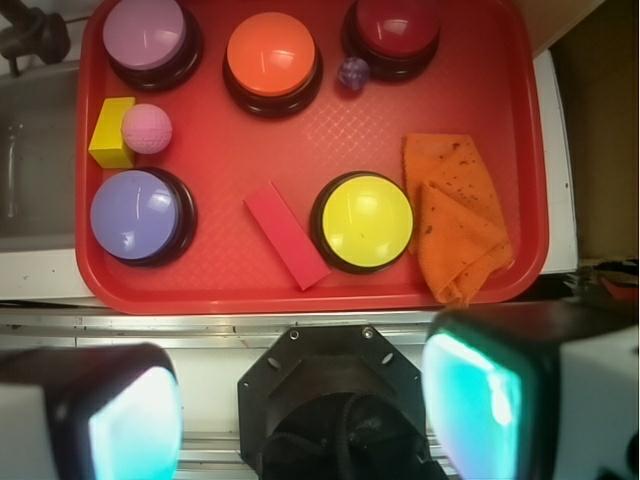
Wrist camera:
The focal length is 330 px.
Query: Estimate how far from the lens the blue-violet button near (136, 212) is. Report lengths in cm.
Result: About 25.4 centimeters.
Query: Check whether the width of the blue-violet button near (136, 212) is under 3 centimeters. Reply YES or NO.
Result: NO.
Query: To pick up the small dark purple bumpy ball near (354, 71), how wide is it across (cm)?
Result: About 2.6 centimeters.
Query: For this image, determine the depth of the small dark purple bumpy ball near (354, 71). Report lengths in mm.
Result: About 273 millimeters.
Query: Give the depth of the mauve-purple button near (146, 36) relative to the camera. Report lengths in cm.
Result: About 25.9 centimeters.
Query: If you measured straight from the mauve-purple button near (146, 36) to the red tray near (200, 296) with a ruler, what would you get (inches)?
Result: About 8.8 inches.
